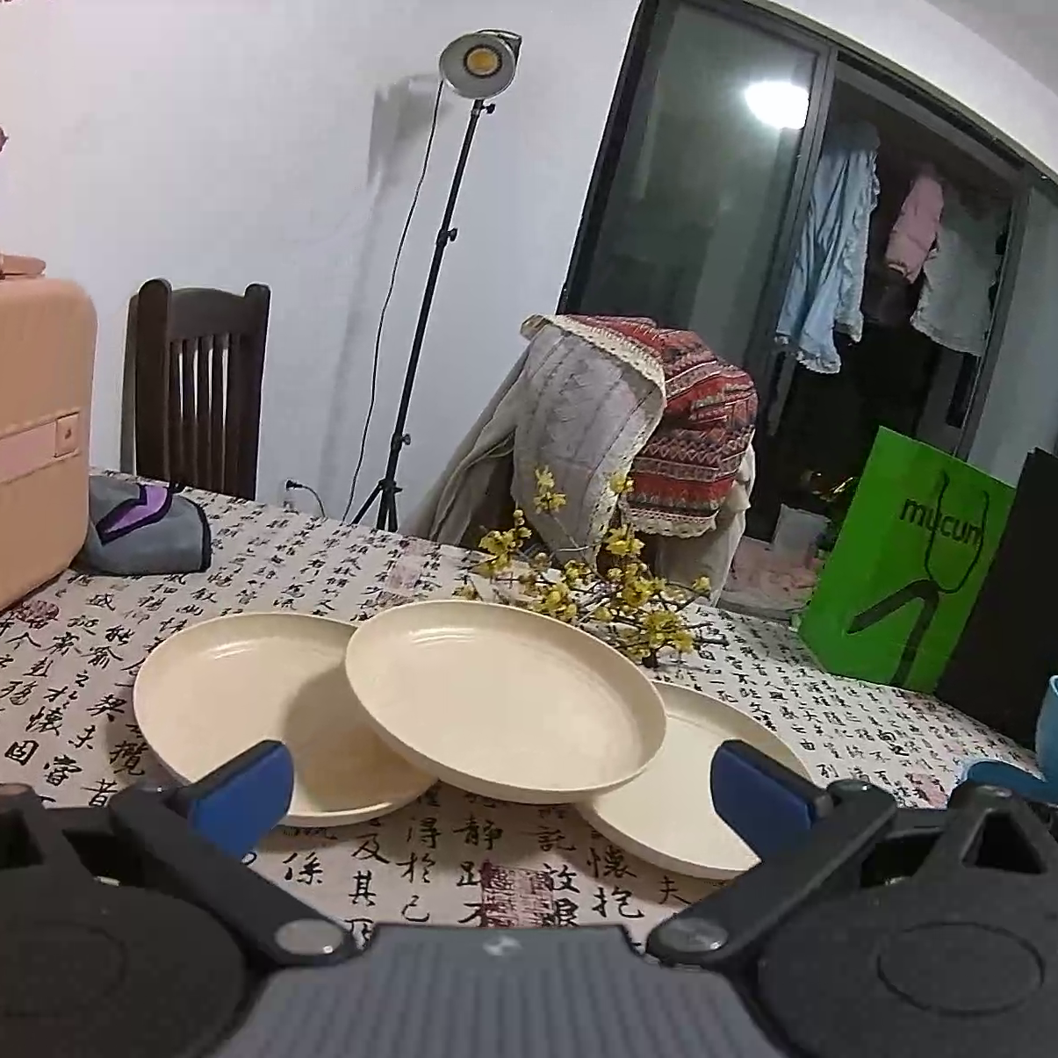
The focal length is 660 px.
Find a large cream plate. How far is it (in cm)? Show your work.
Location: (507, 703)
Opposite edges: (347, 654), (656, 749)
Size in pixels = √((656 − 347)² + (749 − 654)²) = 323 px
Physical size ≈ 19.4 cm
Distance = focal length × physical size / size in pixels = 660 × 19.4 / 323 = 39.6 cm
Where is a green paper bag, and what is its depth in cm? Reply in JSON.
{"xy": [903, 576], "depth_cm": 63.0}
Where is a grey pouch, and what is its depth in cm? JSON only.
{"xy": [147, 529], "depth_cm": 54.7}
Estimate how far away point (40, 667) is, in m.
0.360
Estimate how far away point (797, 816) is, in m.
0.097
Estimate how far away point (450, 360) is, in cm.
176.7
